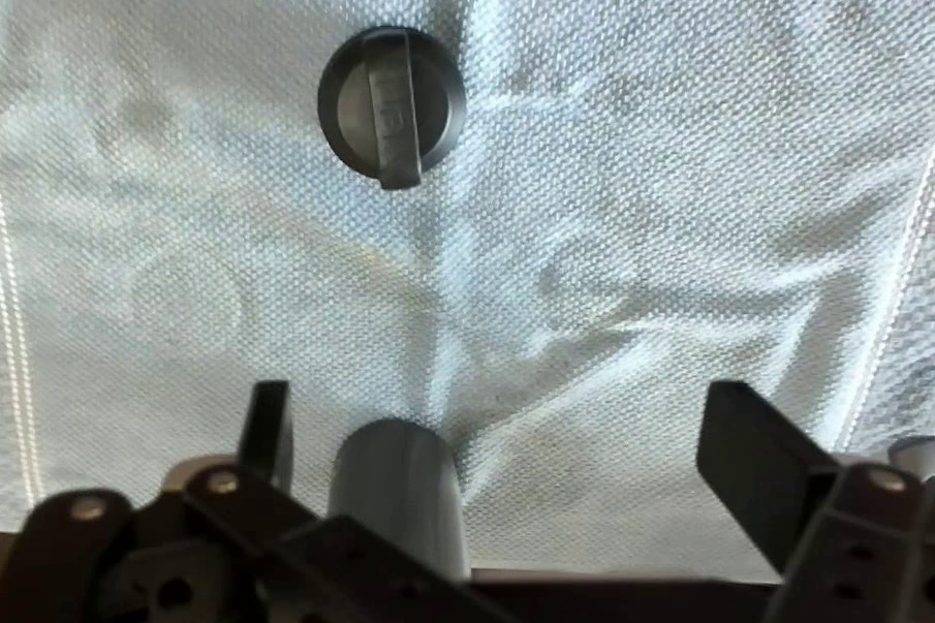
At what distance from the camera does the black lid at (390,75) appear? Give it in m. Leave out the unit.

0.347

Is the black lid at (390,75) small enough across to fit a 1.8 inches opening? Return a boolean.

false

